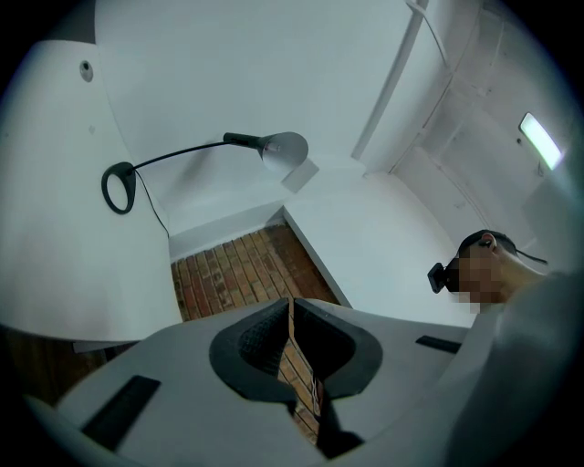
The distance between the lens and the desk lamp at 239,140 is sixteen inches.
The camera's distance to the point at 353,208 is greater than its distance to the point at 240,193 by eight inches.
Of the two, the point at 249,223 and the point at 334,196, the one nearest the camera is the point at 249,223.
